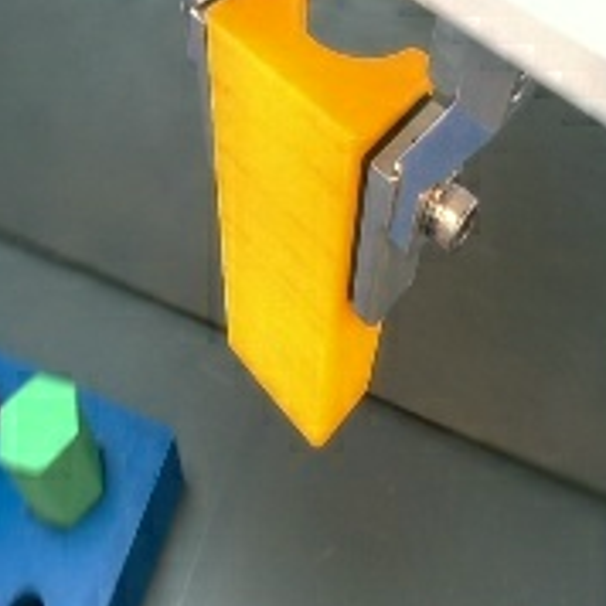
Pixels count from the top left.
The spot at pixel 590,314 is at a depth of 13 inches.
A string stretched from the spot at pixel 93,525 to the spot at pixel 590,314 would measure 12 inches.
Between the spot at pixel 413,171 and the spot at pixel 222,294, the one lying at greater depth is the spot at pixel 222,294.
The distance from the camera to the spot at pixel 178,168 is 15 inches.
